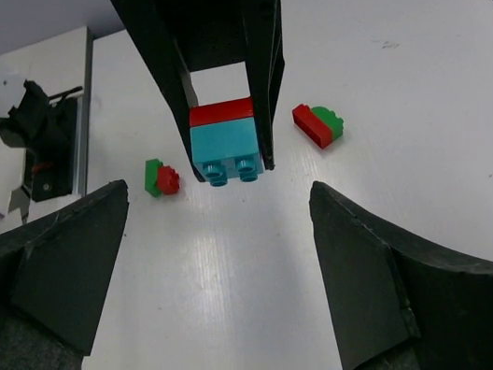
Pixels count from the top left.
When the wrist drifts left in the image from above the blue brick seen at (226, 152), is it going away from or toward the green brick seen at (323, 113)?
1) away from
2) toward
1
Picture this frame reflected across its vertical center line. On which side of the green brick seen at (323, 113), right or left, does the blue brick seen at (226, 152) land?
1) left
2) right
2
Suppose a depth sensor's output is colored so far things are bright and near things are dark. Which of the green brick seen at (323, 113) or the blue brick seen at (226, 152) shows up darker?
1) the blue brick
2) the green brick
1
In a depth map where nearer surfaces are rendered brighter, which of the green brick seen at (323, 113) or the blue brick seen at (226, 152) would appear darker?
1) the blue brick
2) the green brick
2
